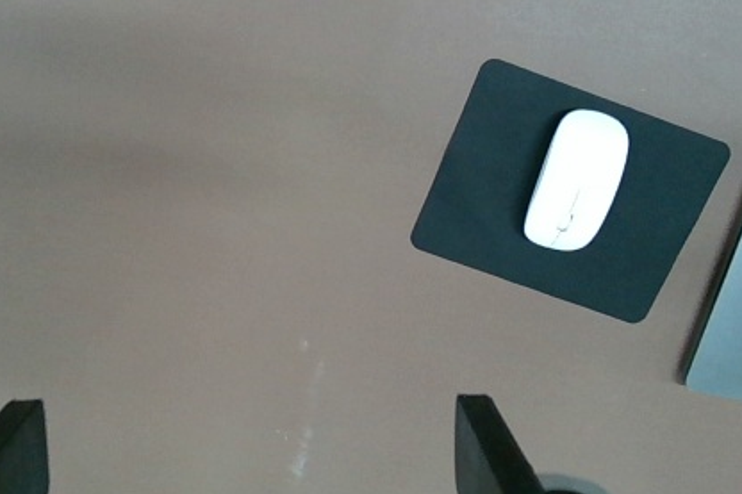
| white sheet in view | no |
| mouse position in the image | x=578, y=181 |
